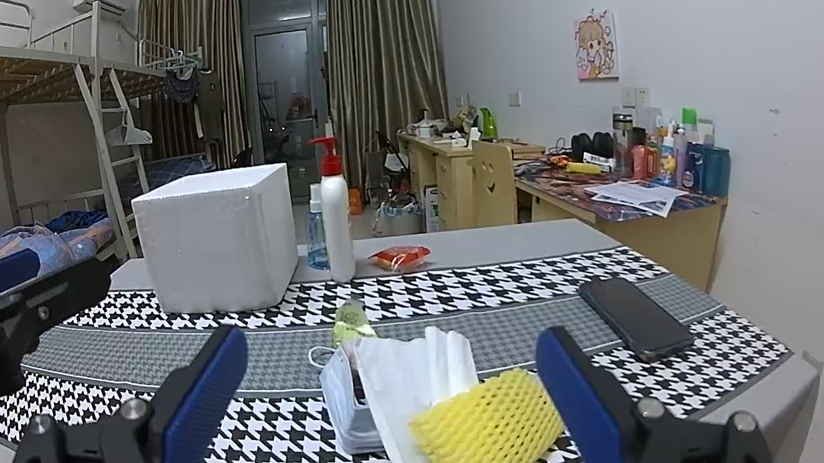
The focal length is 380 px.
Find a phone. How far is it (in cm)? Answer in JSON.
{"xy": [634, 316], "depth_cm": 34.8}
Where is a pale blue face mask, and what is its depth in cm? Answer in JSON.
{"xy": [353, 423], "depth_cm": 23.1}
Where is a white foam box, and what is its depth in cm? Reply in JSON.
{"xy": [218, 237], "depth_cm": 42.0}
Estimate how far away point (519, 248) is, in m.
0.61
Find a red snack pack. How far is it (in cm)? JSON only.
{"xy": [405, 257], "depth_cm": 54.5}
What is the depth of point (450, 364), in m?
0.26
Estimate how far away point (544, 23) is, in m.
1.76
